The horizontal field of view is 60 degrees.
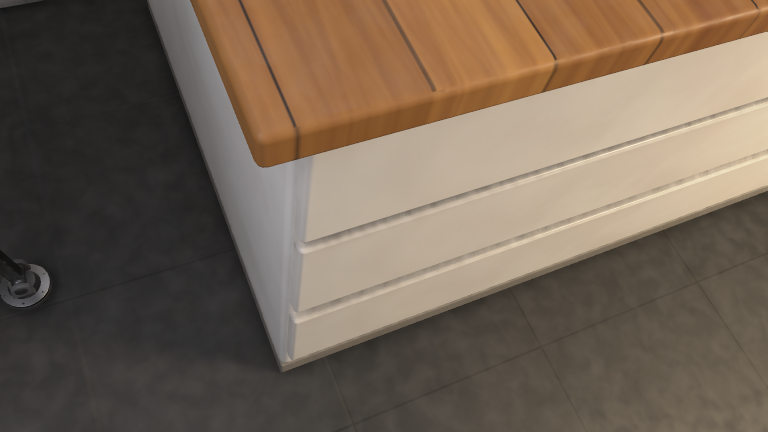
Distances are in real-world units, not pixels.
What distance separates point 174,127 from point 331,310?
2.500 feet

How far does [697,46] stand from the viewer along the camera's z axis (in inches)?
28.28

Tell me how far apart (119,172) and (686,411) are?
4.487ft

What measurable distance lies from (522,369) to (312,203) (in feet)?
2.859

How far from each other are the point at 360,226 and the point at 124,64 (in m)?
1.091

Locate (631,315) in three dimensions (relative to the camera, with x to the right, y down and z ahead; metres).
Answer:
(0.572, 0.230, 1.541)

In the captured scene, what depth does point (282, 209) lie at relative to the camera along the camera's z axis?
2.623 ft

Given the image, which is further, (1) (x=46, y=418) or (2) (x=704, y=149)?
(1) (x=46, y=418)

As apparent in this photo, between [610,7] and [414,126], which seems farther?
[610,7]

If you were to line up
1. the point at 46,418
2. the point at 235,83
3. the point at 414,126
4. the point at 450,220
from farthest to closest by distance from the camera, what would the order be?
the point at 46,418
the point at 450,220
the point at 414,126
the point at 235,83

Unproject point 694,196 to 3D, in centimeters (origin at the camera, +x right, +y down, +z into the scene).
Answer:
(65.9, -4.1, 141.6)

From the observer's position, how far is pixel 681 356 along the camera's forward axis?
59.42 inches

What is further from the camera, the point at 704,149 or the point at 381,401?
the point at 381,401

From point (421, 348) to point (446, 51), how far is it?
0.924 metres

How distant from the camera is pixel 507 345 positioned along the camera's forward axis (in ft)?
4.791

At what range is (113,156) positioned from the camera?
1542 millimetres

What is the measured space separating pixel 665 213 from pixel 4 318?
1385 mm

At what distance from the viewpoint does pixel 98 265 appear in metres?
1.411

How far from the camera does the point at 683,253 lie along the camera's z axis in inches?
64.78

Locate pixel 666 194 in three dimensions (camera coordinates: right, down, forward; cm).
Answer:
(55.4, -4.2, 130.9)

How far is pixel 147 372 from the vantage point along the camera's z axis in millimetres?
1321

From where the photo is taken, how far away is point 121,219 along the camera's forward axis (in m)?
1.469

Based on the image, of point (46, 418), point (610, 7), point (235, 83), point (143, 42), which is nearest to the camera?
point (235, 83)
